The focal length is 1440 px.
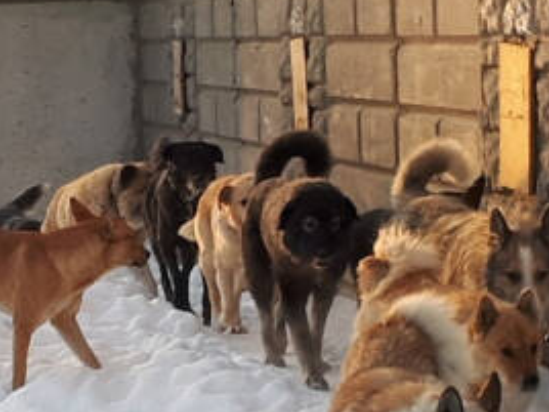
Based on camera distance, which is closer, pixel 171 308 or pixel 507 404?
pixel 507 404

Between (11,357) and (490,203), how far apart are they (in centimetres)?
302

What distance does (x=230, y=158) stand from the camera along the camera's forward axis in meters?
12.2

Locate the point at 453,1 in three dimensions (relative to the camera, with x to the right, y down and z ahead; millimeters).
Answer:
(988, -1132, 8152)

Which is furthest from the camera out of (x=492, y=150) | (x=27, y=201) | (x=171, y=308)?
(x=27, y=201)

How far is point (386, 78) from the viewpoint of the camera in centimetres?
913

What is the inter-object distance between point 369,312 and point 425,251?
0.79 m

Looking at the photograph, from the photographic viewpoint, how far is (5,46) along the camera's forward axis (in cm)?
1420

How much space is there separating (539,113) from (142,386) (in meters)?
2.49

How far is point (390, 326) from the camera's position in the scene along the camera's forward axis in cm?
533

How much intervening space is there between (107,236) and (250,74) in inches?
165

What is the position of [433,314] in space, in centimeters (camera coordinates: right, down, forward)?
(58, 40, 535)

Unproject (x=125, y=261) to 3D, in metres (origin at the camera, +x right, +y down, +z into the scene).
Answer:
(-0.80, 0.30, 7.76)

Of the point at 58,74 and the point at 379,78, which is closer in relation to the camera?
the point at 379,78

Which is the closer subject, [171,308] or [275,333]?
[275,333]

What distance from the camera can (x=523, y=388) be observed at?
5646 millimetres

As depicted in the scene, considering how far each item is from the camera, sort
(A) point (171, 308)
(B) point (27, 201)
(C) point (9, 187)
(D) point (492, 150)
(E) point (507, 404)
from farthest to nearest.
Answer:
(C) point (9, 187), (B) point (27, 201), (A) point (171, 308), (D) point (492, 150), (E) point (507, 404)

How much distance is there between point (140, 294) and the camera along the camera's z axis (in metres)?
10.3

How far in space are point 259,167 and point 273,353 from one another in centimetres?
113

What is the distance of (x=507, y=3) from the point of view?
24.9 ft

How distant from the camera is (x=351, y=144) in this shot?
971 cm

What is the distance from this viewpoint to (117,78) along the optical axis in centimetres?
1464

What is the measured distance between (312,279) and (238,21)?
446 cm
